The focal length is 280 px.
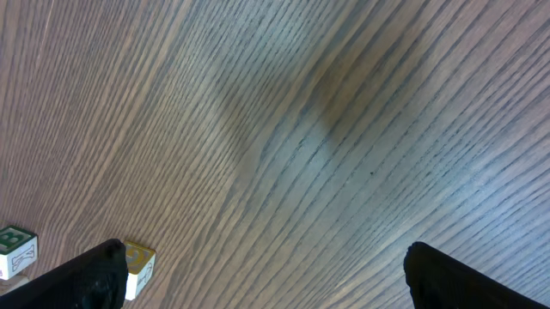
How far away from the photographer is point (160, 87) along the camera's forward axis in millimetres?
196

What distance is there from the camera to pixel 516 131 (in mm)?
170

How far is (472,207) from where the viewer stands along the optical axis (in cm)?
19.1

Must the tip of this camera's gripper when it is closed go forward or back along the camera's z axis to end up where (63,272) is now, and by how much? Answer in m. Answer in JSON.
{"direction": "back", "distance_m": 0.029}

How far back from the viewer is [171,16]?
17.9 centimetres

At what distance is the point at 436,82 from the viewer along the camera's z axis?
16.8 cm

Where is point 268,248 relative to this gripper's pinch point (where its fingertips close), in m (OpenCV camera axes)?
(-0.003, 0.043, 0.134)

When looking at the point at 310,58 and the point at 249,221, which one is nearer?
the point at 310,58

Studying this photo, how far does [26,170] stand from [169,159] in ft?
0.458

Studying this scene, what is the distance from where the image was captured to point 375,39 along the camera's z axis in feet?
0.540

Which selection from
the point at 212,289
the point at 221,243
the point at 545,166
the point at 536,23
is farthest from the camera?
the point at 212,289

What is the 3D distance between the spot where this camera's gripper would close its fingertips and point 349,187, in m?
0.119

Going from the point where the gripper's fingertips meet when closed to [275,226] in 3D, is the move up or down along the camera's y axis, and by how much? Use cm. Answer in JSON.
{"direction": "down", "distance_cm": 2.3}

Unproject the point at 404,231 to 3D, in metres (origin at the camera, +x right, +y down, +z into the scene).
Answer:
(0.097, 0.058, 0.205)

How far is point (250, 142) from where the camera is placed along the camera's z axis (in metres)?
0.199

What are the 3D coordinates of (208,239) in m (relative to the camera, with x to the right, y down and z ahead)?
(-0.054, 0.073, 0.236)

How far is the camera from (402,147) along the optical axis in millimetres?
184

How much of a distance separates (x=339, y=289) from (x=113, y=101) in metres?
0.233

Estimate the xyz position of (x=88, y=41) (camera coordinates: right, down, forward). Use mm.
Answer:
(-128, -78, 193)

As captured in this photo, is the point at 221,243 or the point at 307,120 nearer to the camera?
the point at 307,120

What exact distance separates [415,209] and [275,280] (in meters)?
0.128

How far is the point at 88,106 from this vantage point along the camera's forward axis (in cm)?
21.0

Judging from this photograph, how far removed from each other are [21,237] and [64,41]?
0.193 m

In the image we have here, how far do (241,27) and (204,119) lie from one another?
2.64 inches

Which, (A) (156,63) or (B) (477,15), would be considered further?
(A) (156,63)

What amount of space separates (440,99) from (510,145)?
54 millimetres

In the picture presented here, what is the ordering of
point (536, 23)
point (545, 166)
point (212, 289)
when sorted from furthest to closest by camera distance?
1. point (212, 289)
2. point (545, 166)
3. point (536, 23)
